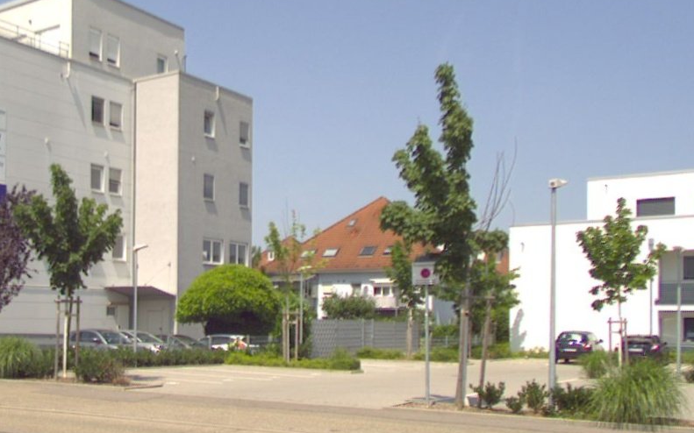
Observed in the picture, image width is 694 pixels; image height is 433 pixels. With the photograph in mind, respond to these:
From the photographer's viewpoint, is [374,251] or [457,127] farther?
[374,251]

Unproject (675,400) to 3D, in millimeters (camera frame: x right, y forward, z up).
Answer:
(4671, 14102, -2657)

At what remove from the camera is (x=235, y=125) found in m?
50.2

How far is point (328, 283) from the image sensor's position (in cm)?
7196

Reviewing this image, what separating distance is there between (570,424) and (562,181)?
3910 millimetres

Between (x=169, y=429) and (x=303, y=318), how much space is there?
24.4m

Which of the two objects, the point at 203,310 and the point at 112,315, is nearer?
the point at 203,310

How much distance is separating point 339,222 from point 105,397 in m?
60.1

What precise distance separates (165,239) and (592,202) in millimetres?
22416

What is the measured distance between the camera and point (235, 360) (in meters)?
30.8

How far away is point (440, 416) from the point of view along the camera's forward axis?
15.2 m

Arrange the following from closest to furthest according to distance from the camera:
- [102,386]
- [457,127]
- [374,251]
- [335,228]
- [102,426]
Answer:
[102,426] < [457,127] < [102,386] < [374,251] < [335,228]

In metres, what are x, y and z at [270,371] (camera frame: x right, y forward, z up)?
(-2.54, 29.69, -5.09)

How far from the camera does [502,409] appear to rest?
634 inches

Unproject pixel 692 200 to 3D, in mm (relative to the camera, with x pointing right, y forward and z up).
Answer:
(16371, 48296, 584)

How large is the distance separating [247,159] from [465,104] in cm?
3589

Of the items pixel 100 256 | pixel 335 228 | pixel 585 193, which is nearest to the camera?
pixel 100 256

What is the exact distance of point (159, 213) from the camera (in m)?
45.0

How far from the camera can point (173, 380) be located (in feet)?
75.2

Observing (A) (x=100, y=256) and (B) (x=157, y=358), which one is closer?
(A) (x=100, y=256)

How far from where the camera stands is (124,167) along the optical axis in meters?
45.7

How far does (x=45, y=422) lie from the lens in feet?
44.7

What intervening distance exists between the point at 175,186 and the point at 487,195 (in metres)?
30.5
